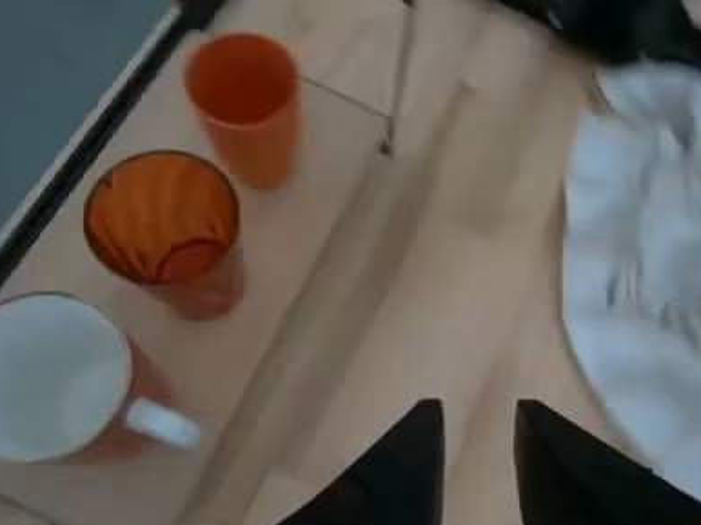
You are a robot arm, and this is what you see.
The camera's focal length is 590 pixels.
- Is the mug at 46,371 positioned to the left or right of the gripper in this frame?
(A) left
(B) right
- (A) left
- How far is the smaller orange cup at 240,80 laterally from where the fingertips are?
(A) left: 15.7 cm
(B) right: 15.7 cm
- (A) left: 15.7 cm
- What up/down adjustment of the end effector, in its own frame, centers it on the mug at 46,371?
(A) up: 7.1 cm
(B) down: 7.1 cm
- (B) down: 7.1 cm
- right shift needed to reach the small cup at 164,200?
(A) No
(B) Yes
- (A) No
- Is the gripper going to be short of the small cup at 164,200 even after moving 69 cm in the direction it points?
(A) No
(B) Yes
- (A) No
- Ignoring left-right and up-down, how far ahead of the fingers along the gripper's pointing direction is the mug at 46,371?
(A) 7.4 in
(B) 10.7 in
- (A) 7.4 in
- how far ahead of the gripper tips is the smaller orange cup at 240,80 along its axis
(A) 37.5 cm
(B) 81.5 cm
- (A) 37.5 cm
